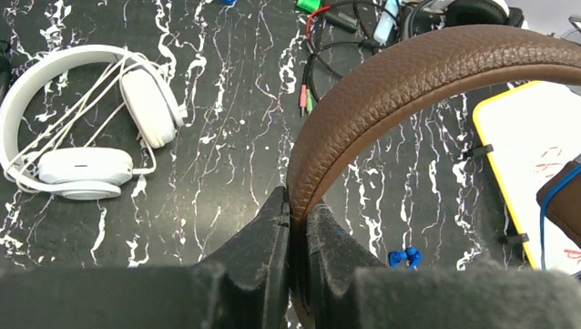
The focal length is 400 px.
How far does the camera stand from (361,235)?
22.07 inches

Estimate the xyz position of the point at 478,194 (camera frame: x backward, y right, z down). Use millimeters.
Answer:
(-636, 310, 49)

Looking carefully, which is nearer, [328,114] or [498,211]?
[328,114]

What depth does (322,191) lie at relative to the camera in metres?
0.116

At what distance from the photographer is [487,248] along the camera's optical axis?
620 mm

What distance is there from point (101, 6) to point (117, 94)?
0.124 metres

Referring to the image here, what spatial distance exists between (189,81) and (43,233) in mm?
250

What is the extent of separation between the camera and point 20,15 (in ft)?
1.595

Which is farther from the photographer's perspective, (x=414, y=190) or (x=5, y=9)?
(x=414, y=190)

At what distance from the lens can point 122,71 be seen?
446mm

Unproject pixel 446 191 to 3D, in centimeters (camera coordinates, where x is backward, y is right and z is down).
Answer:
(-61.9, 24.9, 4.3)

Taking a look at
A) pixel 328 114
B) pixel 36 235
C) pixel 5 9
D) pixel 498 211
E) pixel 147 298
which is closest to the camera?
pixel 147 298

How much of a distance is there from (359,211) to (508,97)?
12.02 inches

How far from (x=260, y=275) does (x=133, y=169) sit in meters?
0.417

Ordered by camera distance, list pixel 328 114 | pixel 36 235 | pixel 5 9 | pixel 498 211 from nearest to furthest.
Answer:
1. pixel 328 114
2. pixel 36 235
3. pixel 5 9
4. pixel 498 211

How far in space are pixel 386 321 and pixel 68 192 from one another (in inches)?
17.63

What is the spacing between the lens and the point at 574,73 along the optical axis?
104mm

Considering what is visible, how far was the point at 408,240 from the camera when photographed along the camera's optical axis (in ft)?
1.907

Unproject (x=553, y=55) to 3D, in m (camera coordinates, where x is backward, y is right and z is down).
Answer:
(-0.102, 0.071, -0.029)

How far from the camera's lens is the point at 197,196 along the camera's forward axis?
50.5 cm

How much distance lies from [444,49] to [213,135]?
17.59 inches

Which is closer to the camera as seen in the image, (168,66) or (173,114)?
(173,114)

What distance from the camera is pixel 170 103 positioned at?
0.447 meters
